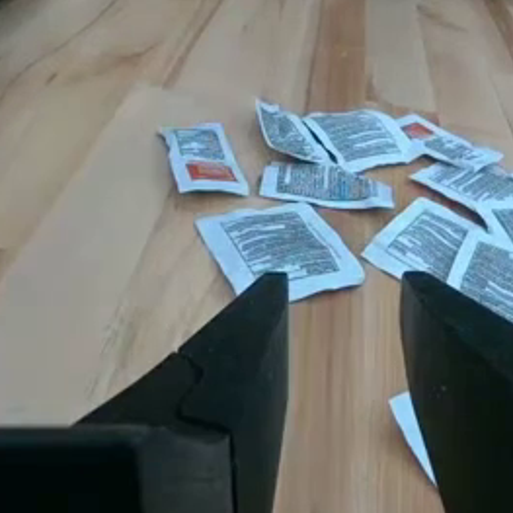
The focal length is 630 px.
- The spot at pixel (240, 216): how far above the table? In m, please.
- Around 0.000m.
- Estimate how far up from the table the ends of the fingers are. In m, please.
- Around 0.091m.
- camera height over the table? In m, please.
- Around 0.168m.
